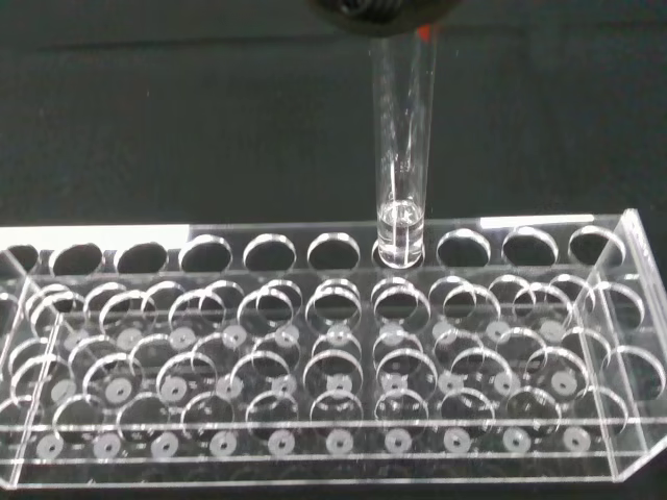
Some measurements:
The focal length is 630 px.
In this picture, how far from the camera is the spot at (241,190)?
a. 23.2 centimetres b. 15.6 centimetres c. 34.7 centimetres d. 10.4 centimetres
c.
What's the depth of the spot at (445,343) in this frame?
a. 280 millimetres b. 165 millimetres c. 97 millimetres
a.
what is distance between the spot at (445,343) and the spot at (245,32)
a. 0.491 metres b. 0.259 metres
b.
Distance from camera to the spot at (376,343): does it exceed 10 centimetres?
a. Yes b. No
a.
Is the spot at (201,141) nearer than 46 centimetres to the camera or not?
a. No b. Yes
b.
